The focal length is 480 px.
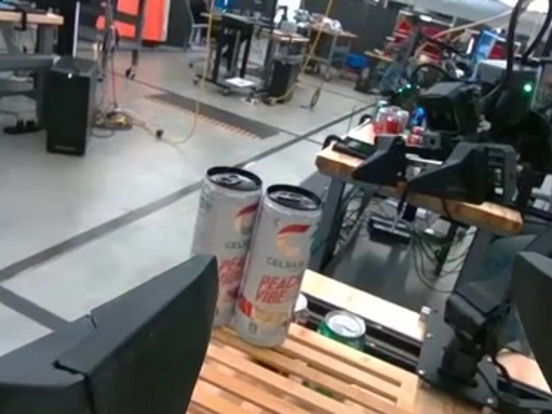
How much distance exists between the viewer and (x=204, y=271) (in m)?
0.099

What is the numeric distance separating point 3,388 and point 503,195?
0.464 m

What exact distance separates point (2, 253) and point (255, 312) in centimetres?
214.6

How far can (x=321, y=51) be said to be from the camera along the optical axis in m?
5.485

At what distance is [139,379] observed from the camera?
7.5cm

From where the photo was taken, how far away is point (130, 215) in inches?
111.24

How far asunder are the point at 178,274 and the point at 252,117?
5.102m

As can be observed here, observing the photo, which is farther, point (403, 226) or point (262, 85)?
point (262, 85)

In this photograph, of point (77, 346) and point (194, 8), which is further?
point (194, 8)

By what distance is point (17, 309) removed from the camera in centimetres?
194.4

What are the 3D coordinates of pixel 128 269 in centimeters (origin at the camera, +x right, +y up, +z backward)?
(-68.3, -29.2, -232.7)

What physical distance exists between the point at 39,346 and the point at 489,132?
1.792 ft

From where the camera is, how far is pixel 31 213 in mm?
2622

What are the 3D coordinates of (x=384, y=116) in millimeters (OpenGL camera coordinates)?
(466, 391, -2017)

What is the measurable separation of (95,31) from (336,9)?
8.353 feet

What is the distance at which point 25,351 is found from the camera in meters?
0.068

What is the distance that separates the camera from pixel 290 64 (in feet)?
17.669

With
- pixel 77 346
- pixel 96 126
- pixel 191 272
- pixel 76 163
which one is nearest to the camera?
pixel 77 346

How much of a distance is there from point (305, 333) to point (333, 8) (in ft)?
17.448

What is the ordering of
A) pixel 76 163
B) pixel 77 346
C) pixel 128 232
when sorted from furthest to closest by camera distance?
pixel 76 163 → pixel 128 232 → pixel 77 346

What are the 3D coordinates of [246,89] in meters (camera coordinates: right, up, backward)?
(-0.331, 1.362, -5.572)

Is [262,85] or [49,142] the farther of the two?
[262,85]

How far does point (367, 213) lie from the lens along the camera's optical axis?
2957 millimetres
